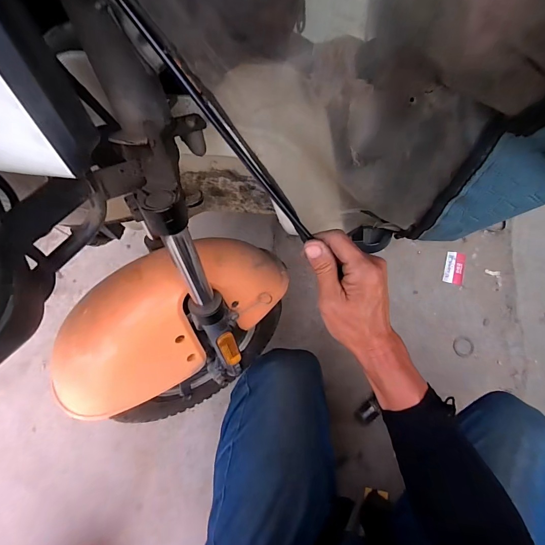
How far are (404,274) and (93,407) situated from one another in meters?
0.71

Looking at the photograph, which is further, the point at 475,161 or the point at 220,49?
the point at 475,161

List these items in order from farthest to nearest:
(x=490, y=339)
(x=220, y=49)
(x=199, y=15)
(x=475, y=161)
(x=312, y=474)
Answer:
(x=490, y=339) → (x=312, y=474) → (x=475, y=161) → (x=220, y=49) → (x=199, y=15)

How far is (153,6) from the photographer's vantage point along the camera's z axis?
0.20m

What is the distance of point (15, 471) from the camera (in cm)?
82.9

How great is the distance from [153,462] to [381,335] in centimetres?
70.8

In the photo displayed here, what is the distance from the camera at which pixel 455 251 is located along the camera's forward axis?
830 millimetres

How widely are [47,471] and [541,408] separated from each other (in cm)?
116.0

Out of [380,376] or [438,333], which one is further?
[438,333]

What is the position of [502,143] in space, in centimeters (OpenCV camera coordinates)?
(18.7, -10.4, 23.8)

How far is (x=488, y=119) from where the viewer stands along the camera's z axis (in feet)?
0.77

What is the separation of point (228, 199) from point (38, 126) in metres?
0.43

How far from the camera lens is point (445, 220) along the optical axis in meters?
0.34

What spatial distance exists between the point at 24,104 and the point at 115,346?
32.1 cm

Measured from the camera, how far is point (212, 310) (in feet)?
1.43

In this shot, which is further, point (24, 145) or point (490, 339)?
point (490, 339)

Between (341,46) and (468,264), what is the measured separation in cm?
73.0

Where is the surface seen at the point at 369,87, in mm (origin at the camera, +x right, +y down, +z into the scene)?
(97, -181, 307)

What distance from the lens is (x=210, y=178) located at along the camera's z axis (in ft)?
1.90

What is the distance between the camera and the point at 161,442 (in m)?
0.80

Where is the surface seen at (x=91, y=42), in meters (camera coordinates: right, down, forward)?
(-0.133, -0.175, 0.269)

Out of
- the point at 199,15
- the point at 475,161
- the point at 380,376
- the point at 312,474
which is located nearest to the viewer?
the point at 199,15

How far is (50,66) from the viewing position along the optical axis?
0.22 meters
